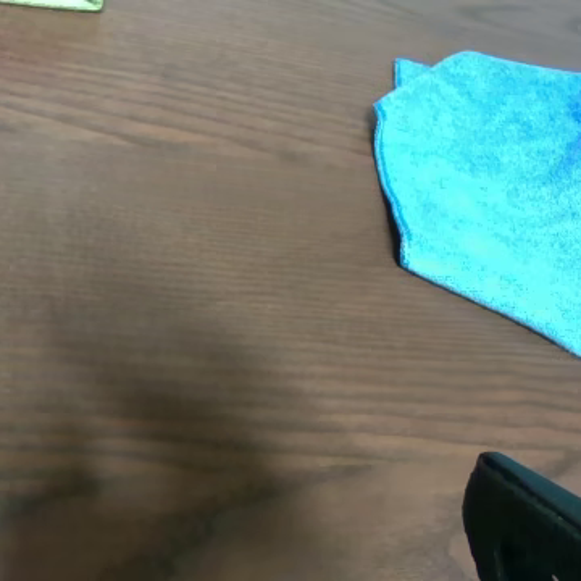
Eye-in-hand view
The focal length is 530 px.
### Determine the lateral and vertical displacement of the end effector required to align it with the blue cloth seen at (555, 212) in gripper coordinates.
To center the blue cloth seen at (555, 212) on the tool axis, the gripper moves 22.1 centimetres right and 3.1 centimetres down.

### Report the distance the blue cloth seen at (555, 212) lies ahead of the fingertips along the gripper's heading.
The forward offset of the blue cloth seen at (555, 212) from the gripper's fingertips along the tool axis is 26.0 centimetres.

